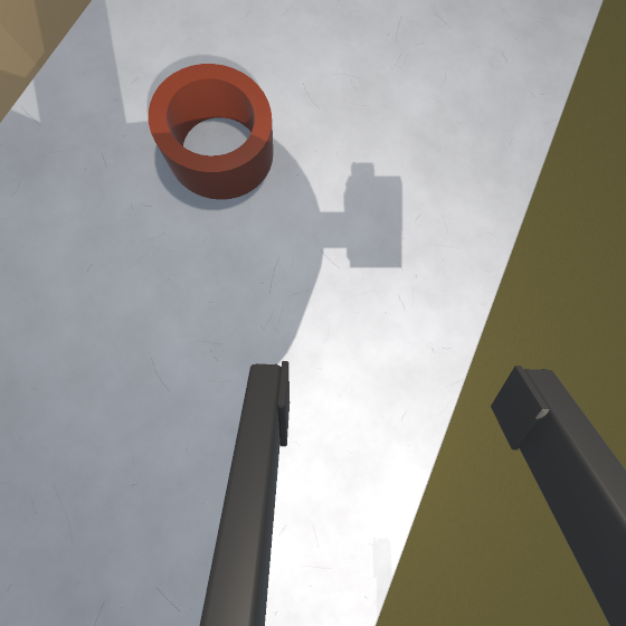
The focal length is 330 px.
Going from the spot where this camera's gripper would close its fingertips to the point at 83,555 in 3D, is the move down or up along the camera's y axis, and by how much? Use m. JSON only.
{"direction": "down", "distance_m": 0.178}

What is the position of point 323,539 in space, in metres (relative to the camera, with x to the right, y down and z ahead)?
(0.009, 0.200, 0.293)

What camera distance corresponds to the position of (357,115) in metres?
0.36

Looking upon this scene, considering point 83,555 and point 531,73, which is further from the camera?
point 531,73

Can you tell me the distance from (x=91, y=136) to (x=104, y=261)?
13.0cm

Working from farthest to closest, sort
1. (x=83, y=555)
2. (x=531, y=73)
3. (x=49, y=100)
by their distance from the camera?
(x=531, y=73)
(x=49, y=100)
(x=83, y=555)

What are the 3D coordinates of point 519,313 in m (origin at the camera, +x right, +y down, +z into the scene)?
(0.688, 0.002, 1.105)

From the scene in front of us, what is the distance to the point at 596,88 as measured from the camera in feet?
4.20

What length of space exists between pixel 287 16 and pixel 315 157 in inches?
6.85

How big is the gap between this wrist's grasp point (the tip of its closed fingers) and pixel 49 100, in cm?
43.7

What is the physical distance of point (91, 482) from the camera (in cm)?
28.3

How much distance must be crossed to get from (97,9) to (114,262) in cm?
28.0

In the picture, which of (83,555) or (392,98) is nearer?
(83,555)

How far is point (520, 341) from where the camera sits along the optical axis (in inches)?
42.93

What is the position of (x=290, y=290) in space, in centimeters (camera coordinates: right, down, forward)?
(-2.2, -2.2, 32.4)

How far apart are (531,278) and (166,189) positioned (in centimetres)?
119.7

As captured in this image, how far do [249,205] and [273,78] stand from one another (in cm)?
14.8

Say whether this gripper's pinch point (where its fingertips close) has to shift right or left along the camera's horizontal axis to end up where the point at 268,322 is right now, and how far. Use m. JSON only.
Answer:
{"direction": "left", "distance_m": 0.068}

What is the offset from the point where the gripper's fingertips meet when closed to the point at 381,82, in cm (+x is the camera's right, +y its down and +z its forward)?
(5.1, -28.1, 26.7)

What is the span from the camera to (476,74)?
384 millimetres

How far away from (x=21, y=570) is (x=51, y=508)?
0.163 ft

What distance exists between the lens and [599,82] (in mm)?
1285

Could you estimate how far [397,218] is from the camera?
0.35 metres

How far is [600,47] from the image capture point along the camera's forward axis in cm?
131.2

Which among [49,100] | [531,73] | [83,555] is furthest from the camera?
[531,73]

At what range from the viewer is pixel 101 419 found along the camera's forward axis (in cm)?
29.1

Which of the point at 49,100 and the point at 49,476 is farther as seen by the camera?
the point at 49,100
